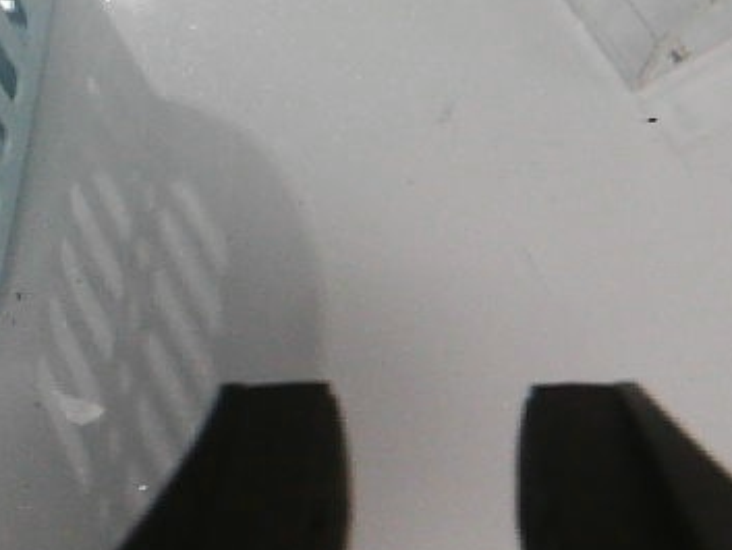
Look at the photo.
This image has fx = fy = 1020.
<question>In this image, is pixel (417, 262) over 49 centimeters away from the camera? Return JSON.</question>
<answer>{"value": false}</answer>
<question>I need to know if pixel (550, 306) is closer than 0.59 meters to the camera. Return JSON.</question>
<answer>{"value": true}</answer>
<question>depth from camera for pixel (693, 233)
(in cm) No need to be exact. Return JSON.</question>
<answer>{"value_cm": 34}</answer>
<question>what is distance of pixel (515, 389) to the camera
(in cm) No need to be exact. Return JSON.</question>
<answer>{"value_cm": 33}</answer>
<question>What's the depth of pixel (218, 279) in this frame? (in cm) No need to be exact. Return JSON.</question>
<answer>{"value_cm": 33}</answer>
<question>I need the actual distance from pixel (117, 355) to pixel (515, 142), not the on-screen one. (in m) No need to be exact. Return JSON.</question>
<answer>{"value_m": 0.15}</answer>
